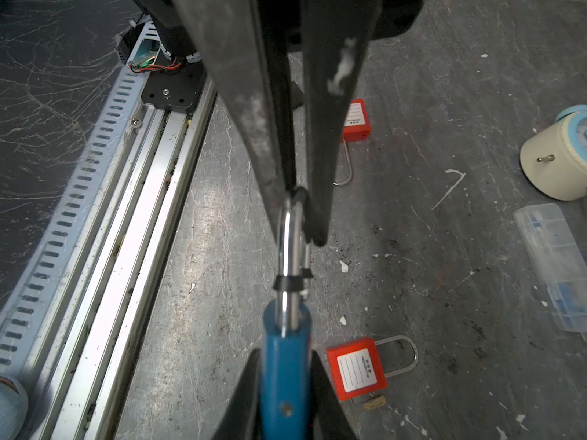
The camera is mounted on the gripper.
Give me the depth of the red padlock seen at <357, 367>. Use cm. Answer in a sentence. The camera is separated from the red padlock seen at <357, 367> by 23.1 cm.
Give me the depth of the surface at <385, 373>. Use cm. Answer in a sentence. The camera is separated from the surface at <385, 373> by 24.4 cm.
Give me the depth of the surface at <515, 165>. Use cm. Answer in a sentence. The camera is separated from the surface at <515, 165> by 32.9 cm.
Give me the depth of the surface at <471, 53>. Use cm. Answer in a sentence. The camera is separated from the surface at <471, 53> by 38.5 cm.
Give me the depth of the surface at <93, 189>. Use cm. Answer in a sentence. The camera is separated from the surface at <93, 189> by 28.2 cm.
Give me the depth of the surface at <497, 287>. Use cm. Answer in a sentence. The camera is separated from the surface at <497, 287> by 28.0 cm.
